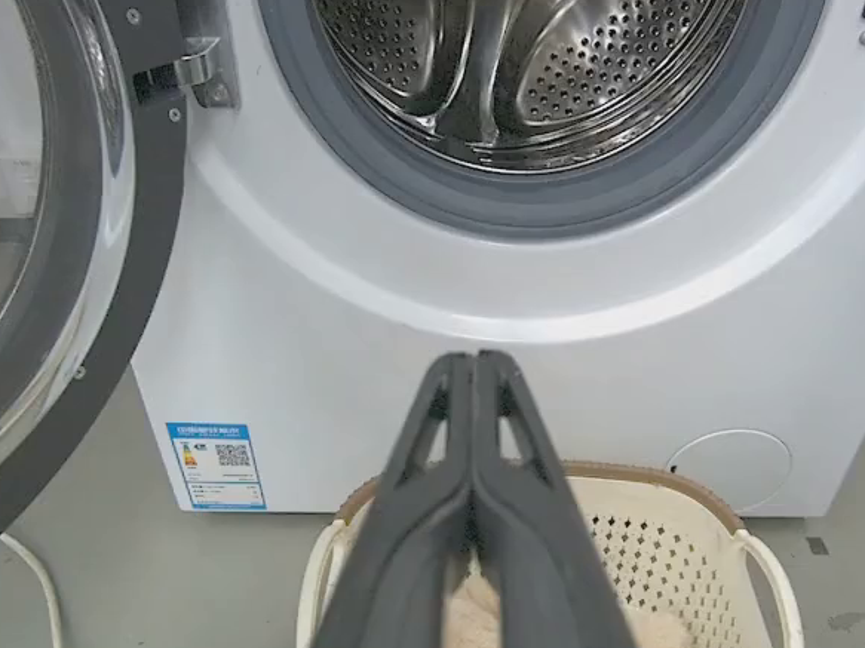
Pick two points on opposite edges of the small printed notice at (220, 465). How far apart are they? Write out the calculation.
Physical span ≈ 6.8 cm
Edges: (181, 474), (254, 459)
Span in the image = √((254 - 181)² + (474 - 459)²) = 75 px
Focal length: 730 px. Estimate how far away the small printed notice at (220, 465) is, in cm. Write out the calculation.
Distance from the camera = focal length · physical span / span in the image = 730 · 6.8 / 75 = 66.2 cm
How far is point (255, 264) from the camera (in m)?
0.508
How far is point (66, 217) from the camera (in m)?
0.340
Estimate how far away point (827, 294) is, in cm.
52.4
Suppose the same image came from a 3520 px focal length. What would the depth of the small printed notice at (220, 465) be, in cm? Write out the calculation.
Distance from the camera = focal length · physical span / span in the image = 3520 · 6.8 / 75 = 319.1 cm
